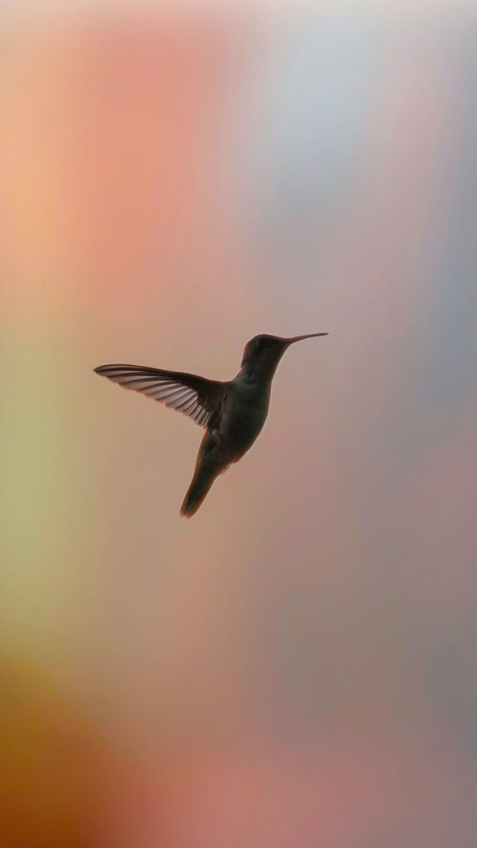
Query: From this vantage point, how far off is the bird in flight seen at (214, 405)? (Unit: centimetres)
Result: 29.9
